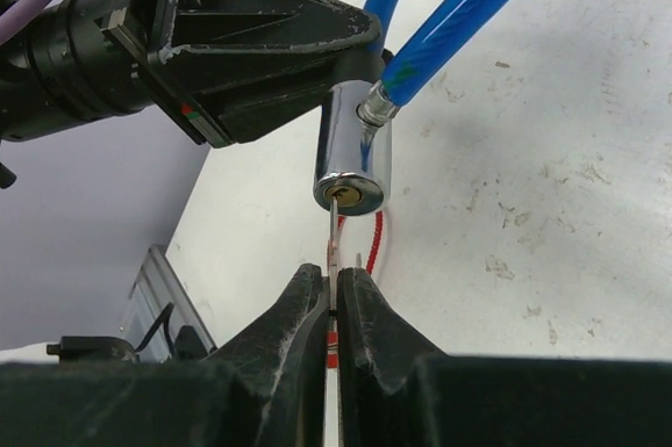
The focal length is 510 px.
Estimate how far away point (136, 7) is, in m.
0.198
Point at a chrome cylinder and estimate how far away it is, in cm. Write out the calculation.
Location: (355, 142)
Opposite edges: (351, 215), (356, 81)
Span in the image = sqrt((356 - 351)**2 + (215 - 81)**2) = 134 px
True span ~ 4.6 cm
Depth = focal length * true span / span in the image = 510 * 4.6 / 134 = 17.5 cm
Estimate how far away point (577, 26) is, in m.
0.307
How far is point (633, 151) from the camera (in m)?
0.263
